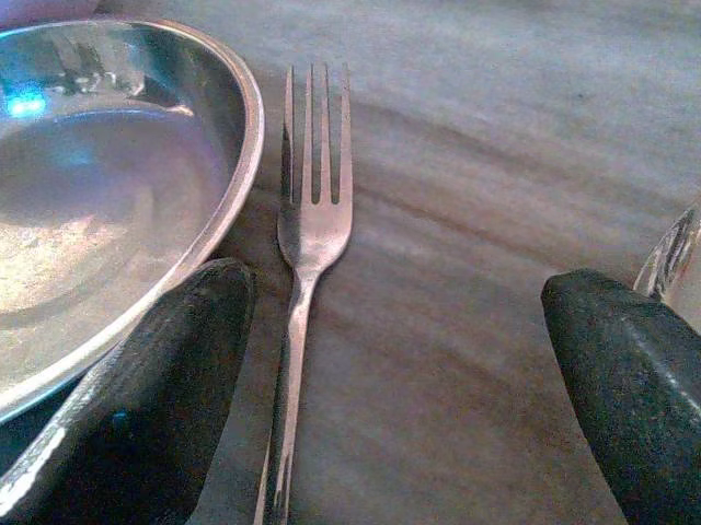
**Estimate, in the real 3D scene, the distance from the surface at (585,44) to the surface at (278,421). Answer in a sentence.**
Measured in 3D, the distance from the surface at (585,44) to the surface at (278,421) is 0.192 meters.

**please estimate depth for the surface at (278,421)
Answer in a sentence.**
The surface at (278,421) appears at a camera distance of 0.105 meters.

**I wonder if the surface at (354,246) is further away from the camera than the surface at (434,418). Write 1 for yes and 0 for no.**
1

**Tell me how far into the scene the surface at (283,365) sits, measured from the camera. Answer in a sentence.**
In camera coordinates, the surface at (283,365) has a depth of 0.112 meters.

